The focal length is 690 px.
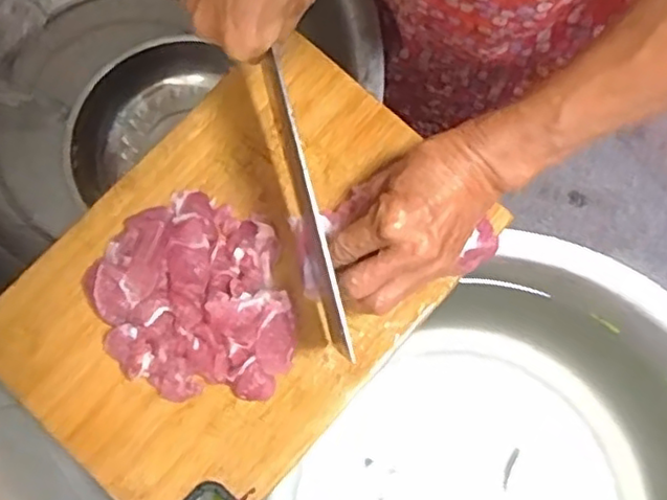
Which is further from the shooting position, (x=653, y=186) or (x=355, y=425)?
(x=653, y=186)

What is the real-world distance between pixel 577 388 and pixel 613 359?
0.039 m

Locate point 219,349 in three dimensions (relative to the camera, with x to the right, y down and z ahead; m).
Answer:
(-0.074, 0.065, 0.446)

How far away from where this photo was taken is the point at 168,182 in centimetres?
49.4

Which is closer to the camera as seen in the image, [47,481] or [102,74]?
[47,481]

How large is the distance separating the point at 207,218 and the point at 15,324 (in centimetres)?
15.0

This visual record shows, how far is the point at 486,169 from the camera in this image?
421 millimetres

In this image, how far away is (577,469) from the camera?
1.867 ft

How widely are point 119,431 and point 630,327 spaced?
0.384 meters

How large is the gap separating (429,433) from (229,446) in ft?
0.640

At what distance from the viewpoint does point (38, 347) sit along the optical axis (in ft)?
1.524

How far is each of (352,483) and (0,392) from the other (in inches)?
11.40

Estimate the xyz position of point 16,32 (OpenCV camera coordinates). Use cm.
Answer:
(-29.7, -20.3, 63.5)

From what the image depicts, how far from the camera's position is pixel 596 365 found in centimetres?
56.4

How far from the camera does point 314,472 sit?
56.5cm

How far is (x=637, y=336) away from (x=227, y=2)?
0.391 metres

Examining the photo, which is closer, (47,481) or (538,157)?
(538,157)

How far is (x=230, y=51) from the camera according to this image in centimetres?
36.3

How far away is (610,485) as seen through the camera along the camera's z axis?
565 millimetres

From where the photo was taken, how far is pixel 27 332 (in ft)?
1.522

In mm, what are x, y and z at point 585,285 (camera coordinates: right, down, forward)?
(195, 27, 543)

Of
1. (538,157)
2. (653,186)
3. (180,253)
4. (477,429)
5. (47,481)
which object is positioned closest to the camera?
(538,157)

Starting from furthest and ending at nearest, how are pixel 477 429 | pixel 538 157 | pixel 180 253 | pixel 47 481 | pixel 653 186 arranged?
pixel 653 186, pixel 477 429, pixel 47 481, pixel 180 253, pixel 538 157
